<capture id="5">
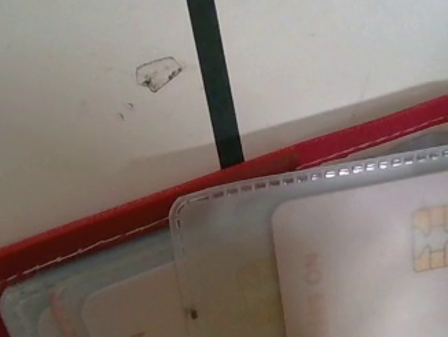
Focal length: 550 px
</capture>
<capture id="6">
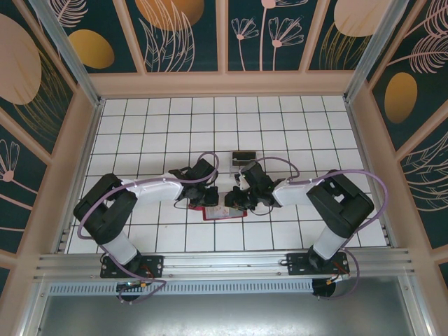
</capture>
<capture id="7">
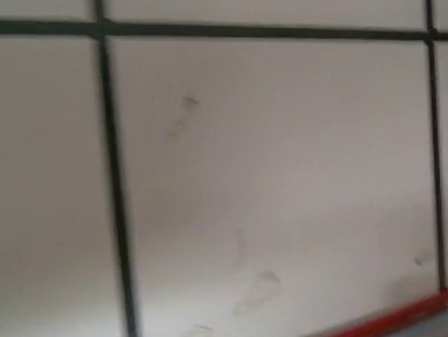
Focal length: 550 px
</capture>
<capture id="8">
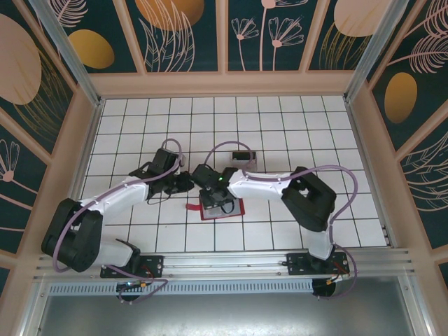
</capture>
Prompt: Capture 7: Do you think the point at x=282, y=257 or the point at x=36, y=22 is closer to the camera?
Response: The point at x=36, y=22

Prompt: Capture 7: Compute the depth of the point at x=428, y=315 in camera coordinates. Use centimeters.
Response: 16.8 cm

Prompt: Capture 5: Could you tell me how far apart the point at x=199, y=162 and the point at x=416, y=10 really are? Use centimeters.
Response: 4.4 cm

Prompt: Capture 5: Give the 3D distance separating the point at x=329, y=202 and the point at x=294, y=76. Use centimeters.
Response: 2.1 cm

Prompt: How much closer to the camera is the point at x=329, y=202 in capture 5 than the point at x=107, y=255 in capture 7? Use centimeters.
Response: 5.3 cm

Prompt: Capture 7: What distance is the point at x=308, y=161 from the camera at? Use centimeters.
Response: 15.3 cm

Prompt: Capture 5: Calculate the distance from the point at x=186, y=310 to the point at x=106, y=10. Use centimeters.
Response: 4.4 cm

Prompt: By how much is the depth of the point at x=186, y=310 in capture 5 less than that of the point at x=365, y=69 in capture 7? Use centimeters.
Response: 7.6 cm

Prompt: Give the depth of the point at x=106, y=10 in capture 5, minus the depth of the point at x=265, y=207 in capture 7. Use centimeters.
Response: -7.2 cm

